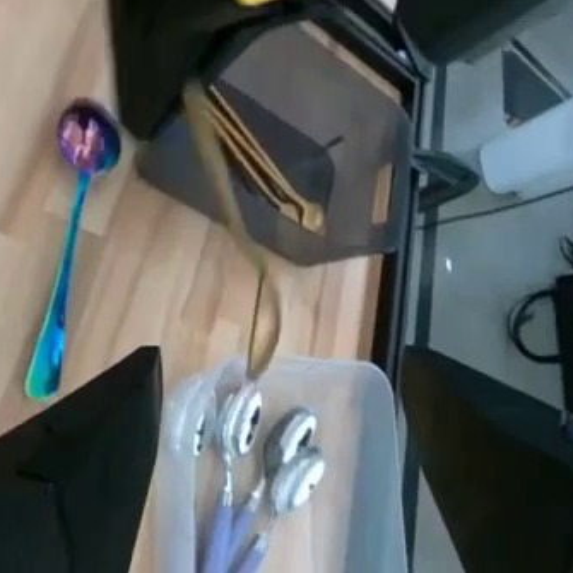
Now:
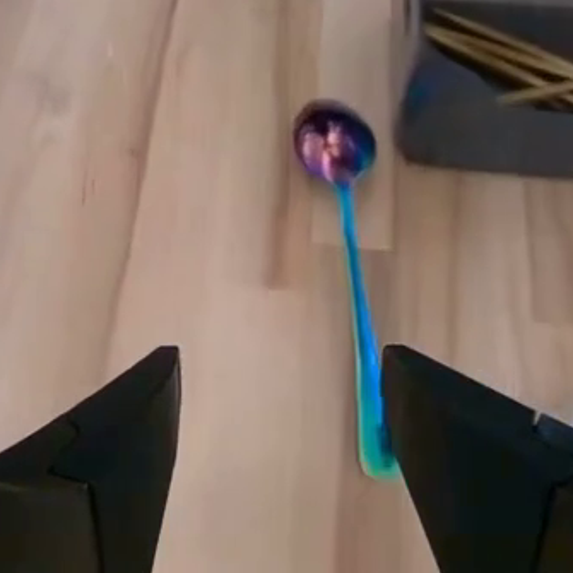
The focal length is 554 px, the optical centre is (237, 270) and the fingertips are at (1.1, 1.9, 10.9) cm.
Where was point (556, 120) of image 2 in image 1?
[245, 191]
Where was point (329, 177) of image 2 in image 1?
[76, 163]
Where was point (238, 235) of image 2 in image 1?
out of view
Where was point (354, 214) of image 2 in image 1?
[86, 200]
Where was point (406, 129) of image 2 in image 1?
[147, 151]
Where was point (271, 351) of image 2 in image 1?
out of view
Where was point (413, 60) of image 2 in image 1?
[169, 105]
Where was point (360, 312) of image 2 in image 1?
[64, 274]
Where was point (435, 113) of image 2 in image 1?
[173, 150]
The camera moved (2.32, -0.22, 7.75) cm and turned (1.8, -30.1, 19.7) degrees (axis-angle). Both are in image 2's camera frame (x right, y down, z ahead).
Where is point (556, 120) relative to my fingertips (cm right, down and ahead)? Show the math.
In image 1: (245, 191)
Lens distortion: small, but there's too little parallax to triangulate reliably
Depth ≈ 26.1 cm
Right of the camera ≈ 15.2 cm
Down from the camera ≈ -7.1 cm
Offset = (right, down, depth) - fingertips = (15.2, -7.1, 26.1) - (1.1, 1.9, 10.9) = (14.1, -9.0, 15.2) cm
Between the fingers? no
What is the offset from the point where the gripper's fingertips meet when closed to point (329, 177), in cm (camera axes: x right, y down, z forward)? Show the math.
In image 1: (76, 163)
Lens distortion: small, but there's too little parallax to triangulate reliably
Depth ≈ 29.2 cm
Right of the camera = (x - centre x) × depth / focal length = (329 - 237) × 29.2 / 554 = 4.8 cm
Down from the camera = (y - centre y) × depth / focal length = (177 - 270) × 29.2 / 554 = -4.9 cm
Offset = (right, down, depth) - fingertips = (4.8, -4.9, 29.2) - (1.1, 1.9, 10.9) = (3.7, -6.8, 18.3) cm
Between the fingers? no
